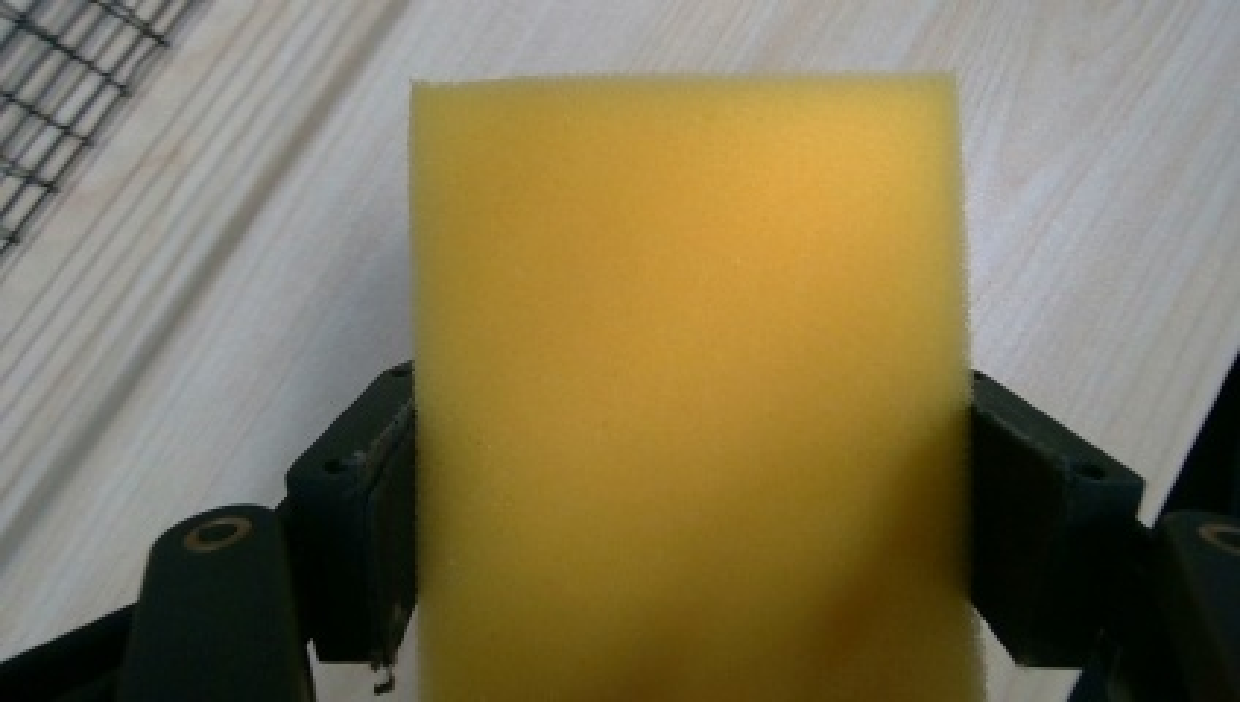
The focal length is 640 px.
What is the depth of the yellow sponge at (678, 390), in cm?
7.7
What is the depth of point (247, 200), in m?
0.14
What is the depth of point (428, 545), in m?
0.08
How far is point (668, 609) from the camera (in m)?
0.07
